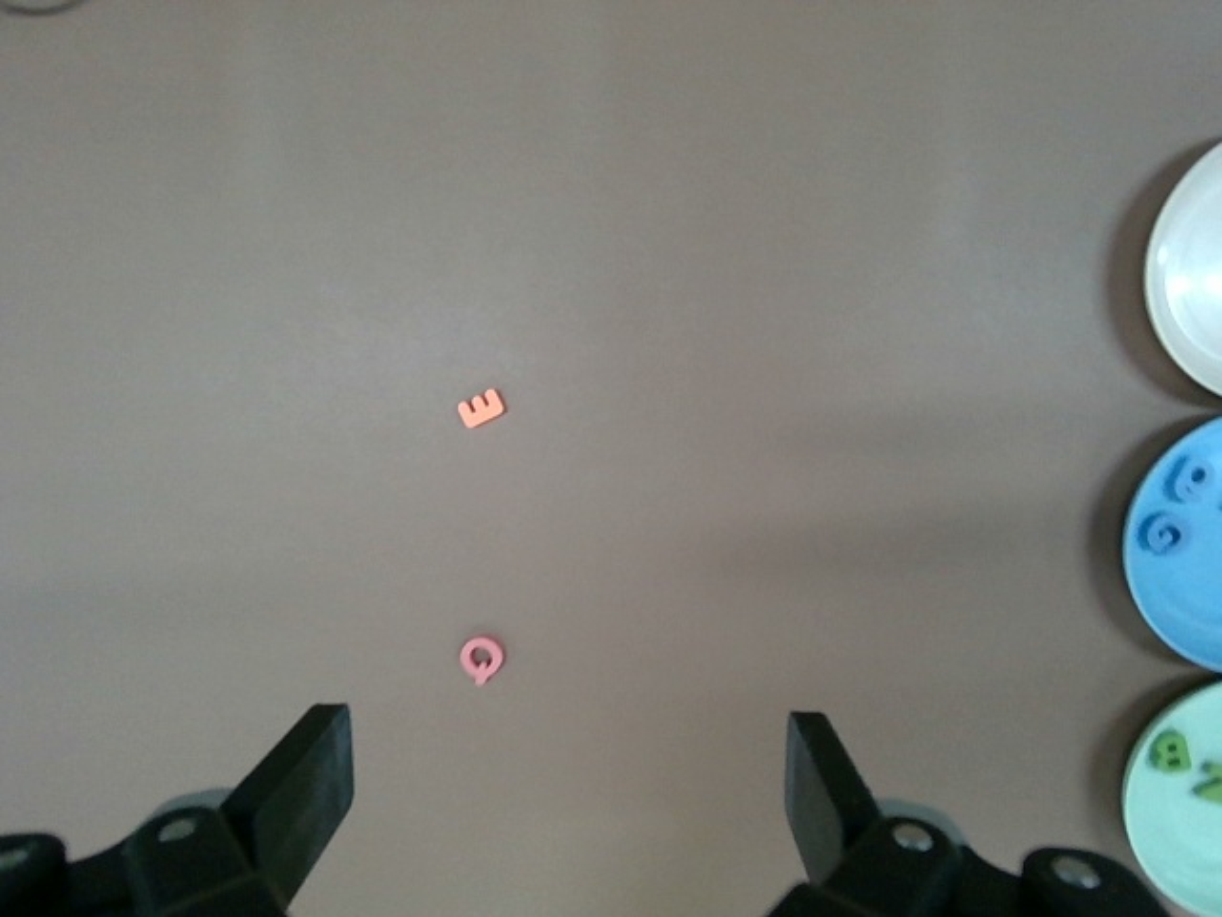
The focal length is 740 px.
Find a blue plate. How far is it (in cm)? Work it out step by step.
Position in the image: (1173, 526)
Opposite edges: (1172, 446), (1172, 648)
Size in the image = 648 - 446 = 202 px
Actual size ~ 15.0 cm
Depth = focal length * actual size / size in the image = 740 * 15.0 / 202 = 55.0 cm
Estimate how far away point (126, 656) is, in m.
0.603
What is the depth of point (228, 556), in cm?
59.0
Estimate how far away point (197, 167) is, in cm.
55.6
